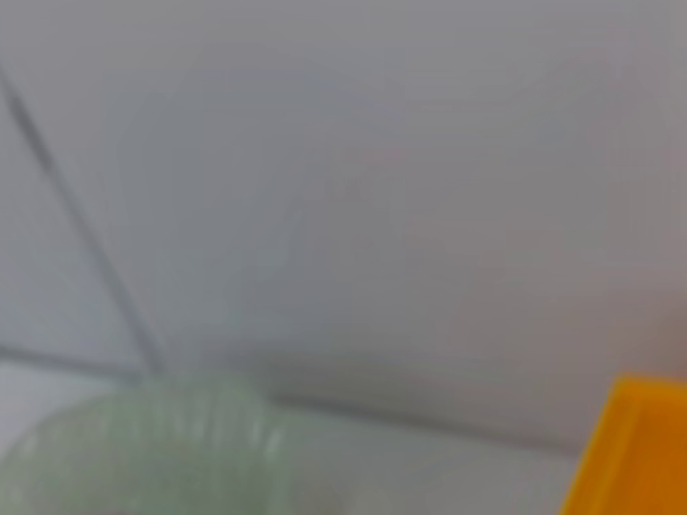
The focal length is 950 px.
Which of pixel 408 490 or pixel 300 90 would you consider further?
pixel 408 490

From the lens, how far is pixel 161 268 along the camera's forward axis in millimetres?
587

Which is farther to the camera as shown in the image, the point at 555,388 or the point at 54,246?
the point at 54,246

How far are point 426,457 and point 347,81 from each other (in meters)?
0.224

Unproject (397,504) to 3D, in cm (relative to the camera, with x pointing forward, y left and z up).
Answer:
(51.1, -2.9, -13.1)

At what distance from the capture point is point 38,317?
0.715 m

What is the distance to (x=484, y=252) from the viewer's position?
451 mm

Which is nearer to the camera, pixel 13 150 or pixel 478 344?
pixel 478 344

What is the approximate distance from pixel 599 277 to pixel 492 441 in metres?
0.137

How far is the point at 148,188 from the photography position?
542 millimetres

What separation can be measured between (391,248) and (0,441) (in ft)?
1.154

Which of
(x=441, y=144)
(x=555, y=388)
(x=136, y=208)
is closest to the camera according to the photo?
(x=441, y=144)

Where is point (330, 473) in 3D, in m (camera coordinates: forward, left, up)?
(0.548, 0.007, -0.122)

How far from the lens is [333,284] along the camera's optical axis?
516 mm

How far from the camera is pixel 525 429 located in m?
0.515

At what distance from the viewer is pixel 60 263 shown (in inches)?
25.50

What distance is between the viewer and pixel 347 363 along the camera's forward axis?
0.557 meters

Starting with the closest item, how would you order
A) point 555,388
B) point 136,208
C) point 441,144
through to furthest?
point 441,144 → point 555,388 → point 136,208

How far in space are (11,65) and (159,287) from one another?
155 millimetres

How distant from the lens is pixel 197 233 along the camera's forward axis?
54.4cm

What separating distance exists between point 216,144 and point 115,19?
7.5cm

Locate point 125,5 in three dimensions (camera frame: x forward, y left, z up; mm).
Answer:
(457, 102, 119)

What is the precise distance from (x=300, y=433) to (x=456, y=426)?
0.322 ft
